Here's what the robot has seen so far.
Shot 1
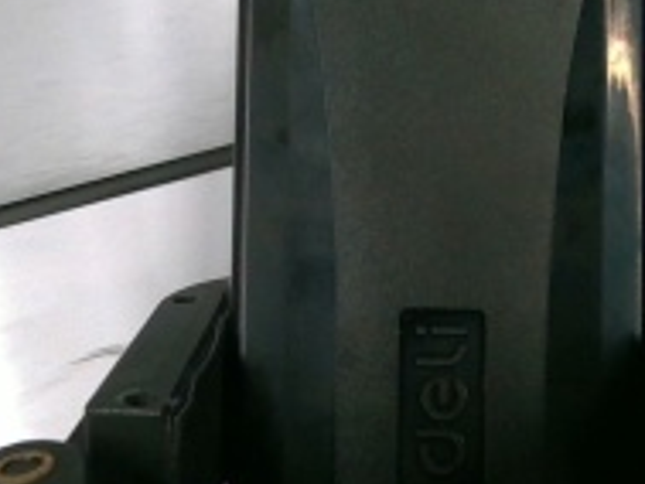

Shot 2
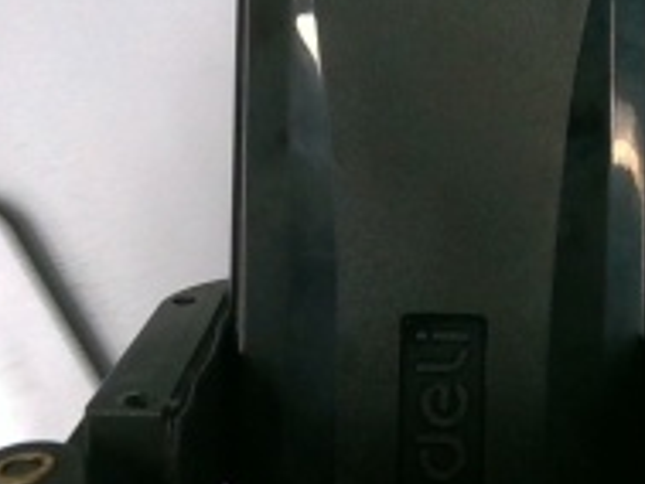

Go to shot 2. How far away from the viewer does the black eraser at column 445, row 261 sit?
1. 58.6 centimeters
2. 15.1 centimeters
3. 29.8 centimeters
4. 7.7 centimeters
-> 4.
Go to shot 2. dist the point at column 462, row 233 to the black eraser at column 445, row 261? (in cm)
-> 0.3 centimeters.
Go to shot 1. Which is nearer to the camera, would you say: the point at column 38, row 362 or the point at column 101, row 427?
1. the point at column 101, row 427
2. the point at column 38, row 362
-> 1.
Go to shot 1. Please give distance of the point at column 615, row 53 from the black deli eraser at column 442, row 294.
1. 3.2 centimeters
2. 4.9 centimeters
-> 1.
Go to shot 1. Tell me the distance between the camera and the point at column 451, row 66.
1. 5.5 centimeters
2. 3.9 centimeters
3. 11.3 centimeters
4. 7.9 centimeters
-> 4.
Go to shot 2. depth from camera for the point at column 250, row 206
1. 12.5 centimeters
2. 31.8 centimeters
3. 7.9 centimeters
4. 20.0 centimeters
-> 3.
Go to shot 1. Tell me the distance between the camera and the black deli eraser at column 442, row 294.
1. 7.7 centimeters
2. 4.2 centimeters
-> 1.
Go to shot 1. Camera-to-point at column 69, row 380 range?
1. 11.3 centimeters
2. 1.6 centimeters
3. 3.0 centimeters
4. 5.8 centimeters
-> 1.
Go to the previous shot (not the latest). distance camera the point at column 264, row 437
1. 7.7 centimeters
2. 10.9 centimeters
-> 1.
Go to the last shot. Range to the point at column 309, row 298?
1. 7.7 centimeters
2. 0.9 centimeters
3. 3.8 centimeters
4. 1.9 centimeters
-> 1.
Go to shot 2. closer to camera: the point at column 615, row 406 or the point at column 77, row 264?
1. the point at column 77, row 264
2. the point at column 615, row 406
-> 2.
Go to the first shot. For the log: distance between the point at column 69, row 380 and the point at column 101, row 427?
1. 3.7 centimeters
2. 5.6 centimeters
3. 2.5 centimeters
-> 2.
